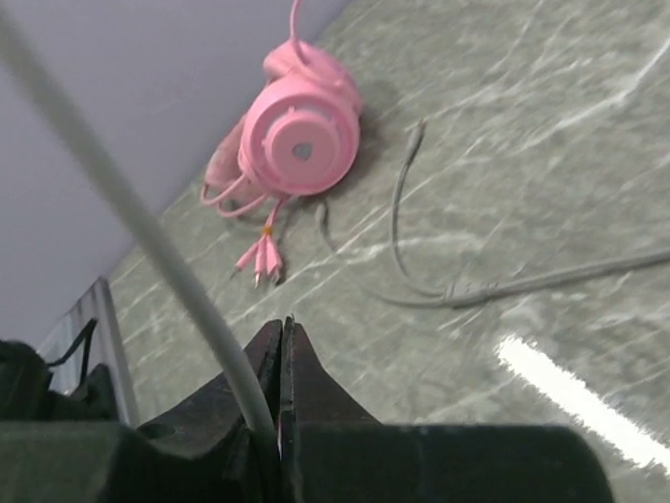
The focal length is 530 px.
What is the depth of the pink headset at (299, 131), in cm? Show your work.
Actual span ~ 10.1 cm
Edges: (250, 106), (352, 160)
Span in the image = sqrt((352 - 250)**2 + (160 - 106)**2) = 115 px
Distance from the camera = focal length * actual span / span in the image = 530 * 10.1 / 115 = 46.5 cm
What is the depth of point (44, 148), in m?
0.66
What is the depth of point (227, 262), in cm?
55.5
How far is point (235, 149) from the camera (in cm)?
59.4
